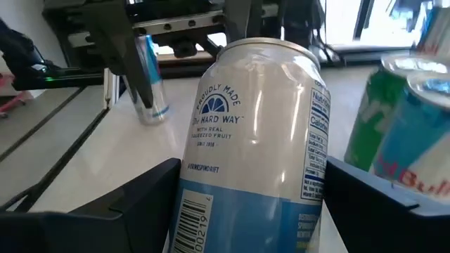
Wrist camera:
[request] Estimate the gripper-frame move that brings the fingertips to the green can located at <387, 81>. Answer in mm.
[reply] right: 117; up: 26; forward: 87
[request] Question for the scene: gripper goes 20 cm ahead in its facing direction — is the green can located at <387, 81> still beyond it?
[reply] no
